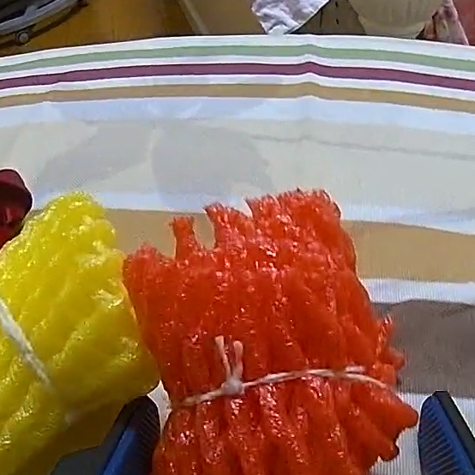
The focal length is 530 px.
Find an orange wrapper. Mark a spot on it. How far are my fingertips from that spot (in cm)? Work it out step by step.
Where the fingertips would meet: pixel (295, 417), depth ~ 12.9 cm
Orange wrapper: pixel (254, 466), depth ~ 8.2 cm
Forward = object depth - fingertip depth = 8.2 - 12.9 = -4.7 cm
Right of the fingertips ~ -0.7 cm
Down from the fingertips ~ -0.5 cm
Total distance = sqrt(forward**2 + right**2 + down**2) = sqrt((-4.7)**2 + (-0.7)**2 + (-0.5)**2) = 4.8 cm
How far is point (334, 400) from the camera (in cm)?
8.7
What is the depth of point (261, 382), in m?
0.086
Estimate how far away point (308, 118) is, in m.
0.208
